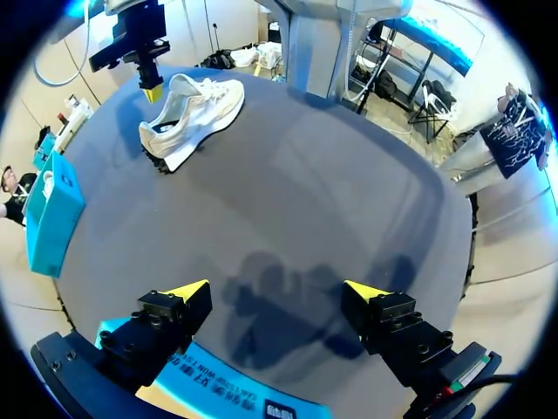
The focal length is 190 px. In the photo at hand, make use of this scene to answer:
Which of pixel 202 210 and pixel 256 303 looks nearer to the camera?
pixel 256 303

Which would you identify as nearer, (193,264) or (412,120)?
(193,264)

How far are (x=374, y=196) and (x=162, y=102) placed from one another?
0.675 meters

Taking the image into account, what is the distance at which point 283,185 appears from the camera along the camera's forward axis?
33.8cm

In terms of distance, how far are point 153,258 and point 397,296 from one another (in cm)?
36.5

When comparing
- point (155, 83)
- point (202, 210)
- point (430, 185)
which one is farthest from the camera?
point (430, 185)

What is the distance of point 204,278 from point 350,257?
25.1 centimetres

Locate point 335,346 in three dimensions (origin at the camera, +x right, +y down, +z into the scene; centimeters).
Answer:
(9.7, 22.4, 24.0)

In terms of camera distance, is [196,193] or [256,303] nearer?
[256,303]

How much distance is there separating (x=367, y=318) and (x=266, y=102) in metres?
0.494

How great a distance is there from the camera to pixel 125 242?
29.0 centimetres

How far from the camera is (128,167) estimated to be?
13.89 inches

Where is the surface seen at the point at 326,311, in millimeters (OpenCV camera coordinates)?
(80, 159, 264)

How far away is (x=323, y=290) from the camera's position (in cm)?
27.6

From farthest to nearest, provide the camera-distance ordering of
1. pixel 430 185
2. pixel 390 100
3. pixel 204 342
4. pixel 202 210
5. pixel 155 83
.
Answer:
pixel 390 100, pixel 430 185, pixel 202 210, pixel 204 342, pixel 155 83

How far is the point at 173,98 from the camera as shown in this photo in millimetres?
296

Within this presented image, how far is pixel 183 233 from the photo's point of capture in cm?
30.2

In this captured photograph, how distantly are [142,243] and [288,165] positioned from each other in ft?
1.092

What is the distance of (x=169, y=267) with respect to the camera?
28.0cm

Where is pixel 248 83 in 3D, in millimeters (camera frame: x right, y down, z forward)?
(-90, -399, 457)

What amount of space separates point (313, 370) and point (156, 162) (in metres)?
0.496

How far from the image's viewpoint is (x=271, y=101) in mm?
423

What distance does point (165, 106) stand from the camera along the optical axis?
0.295 metres
